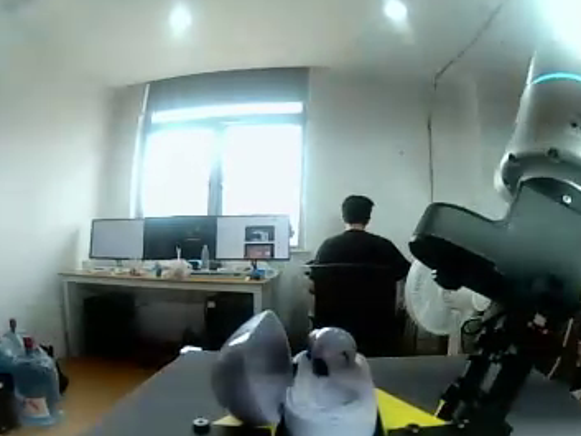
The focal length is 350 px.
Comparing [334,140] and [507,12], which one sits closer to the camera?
[507,12]

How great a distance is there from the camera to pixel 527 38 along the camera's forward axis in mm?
2016

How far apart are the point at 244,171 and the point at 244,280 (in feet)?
3.938

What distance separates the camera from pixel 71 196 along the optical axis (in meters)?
2.542

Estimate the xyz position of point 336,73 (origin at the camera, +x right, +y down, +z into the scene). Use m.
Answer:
(0.385, -1.323, 2.933)

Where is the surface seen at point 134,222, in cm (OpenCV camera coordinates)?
(-129.5, 1.0, 266.6)

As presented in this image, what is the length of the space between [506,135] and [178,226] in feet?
9.648

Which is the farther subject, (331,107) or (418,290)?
(331,107)

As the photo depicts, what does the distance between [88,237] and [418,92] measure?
3.209 m

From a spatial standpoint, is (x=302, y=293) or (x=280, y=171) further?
(x=280, y=171)

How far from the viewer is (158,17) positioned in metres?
2.127

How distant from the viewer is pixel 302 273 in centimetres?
273.1

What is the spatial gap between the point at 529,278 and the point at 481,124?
3143 mm

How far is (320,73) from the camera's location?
9.668ft

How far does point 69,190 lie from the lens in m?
2.521

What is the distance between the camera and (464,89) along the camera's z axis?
2.759 metres

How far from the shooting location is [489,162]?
269.1 centimetres

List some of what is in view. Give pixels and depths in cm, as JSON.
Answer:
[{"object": "small pale grey earbud case", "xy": [323, 415], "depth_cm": 6.9}]
